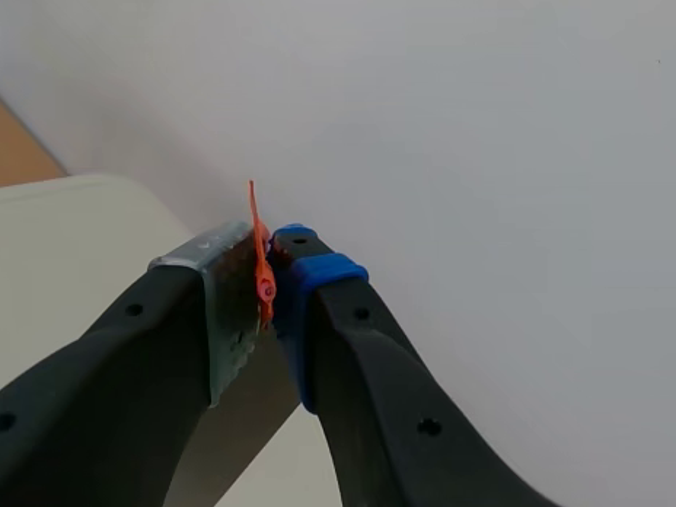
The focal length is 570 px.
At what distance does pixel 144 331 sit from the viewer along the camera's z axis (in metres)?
0.082

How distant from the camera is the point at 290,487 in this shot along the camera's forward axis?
492 millimetres

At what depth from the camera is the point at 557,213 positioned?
59.2 centimetres

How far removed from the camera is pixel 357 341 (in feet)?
0.269

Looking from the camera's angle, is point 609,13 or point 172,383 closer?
point 172,383

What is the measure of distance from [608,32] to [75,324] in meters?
0.547

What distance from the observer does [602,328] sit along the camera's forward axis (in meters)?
0.605

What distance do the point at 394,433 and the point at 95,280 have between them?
0.527m

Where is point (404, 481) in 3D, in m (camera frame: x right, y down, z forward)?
(0.007, 0.023, 0.059)

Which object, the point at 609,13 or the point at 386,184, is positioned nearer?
the point at 609,13

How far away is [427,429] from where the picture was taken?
6.9 cm

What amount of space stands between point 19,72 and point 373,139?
2.190 ft

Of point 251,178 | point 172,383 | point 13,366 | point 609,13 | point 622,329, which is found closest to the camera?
point 172,383

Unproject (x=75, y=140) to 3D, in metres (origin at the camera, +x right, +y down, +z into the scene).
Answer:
(-0.435, -0.187, 0.920)

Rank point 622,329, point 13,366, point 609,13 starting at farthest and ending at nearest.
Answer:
point 622,329 > point 609,13 > point 13,366

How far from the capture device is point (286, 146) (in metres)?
0.726

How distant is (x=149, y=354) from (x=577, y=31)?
56.2 centimetres

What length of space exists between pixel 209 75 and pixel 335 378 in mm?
729

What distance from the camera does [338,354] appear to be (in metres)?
0.088

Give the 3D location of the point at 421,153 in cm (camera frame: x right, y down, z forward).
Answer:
(9.4, -11.2, 64.2)

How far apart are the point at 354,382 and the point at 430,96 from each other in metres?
0.579

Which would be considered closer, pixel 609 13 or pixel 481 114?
pixel 609 13

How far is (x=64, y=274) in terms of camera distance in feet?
1.712
